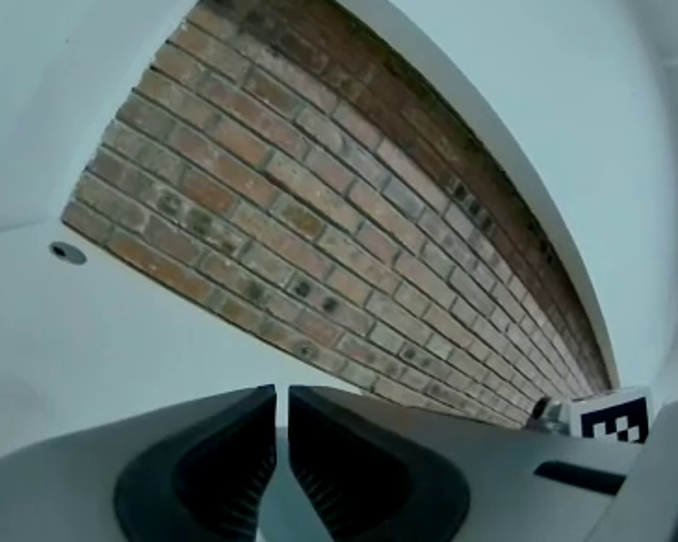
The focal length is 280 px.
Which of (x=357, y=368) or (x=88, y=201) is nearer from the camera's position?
(x=88, y=201)

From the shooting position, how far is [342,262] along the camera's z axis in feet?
2.06

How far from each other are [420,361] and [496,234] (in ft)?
1.39

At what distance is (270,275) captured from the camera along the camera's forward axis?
1.872ft

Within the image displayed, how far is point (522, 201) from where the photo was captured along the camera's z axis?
81.6cm

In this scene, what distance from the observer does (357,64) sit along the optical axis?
52.8 cm

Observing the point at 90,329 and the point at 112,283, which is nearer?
the point at 90,329

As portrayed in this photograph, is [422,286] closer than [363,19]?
No

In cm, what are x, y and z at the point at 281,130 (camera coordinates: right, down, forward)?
(-10.5, -27.7, 50.6)

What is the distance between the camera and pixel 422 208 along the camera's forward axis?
0.68 m

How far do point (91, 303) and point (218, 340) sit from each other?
0.23 m

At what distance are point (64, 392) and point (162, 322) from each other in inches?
9.02

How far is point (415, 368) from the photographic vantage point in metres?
0.80

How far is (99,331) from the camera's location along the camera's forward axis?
0.869ft

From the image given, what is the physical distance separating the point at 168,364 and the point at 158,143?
1.304 feet

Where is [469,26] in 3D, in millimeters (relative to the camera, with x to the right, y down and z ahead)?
(278, -462, 432)

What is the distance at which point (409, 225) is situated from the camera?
2.202 feet

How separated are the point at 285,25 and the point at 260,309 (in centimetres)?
60.5

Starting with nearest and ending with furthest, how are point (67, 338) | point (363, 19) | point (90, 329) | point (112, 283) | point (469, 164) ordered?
point (67, 338)
point (90, 329)
point (112, 283)
point (363, 19)
point (469, 164)

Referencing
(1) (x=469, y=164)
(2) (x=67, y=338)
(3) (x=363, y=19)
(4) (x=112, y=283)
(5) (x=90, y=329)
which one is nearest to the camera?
(2) (x=67, y=338)

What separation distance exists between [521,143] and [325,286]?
1.752ft

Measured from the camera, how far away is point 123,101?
37.2 centimetres

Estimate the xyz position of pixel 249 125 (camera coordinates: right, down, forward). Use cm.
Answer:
(-16.3, -28.2, 48.0)
